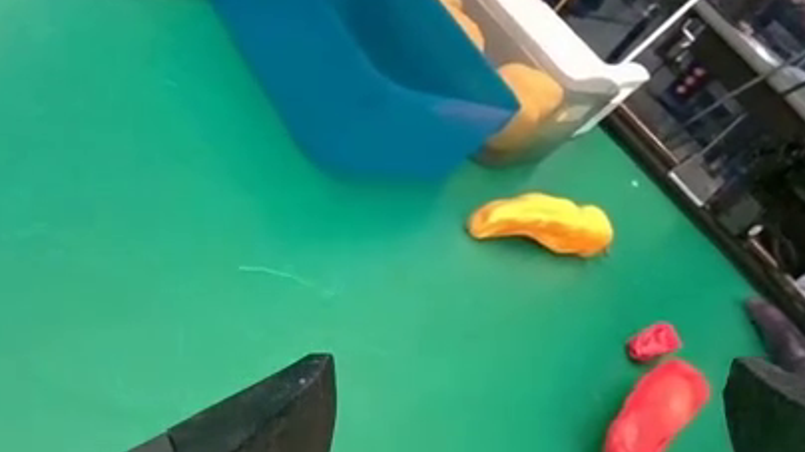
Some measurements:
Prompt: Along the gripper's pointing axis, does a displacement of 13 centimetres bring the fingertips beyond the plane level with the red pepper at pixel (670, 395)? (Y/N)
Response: N

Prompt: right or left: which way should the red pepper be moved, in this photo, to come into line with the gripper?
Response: left

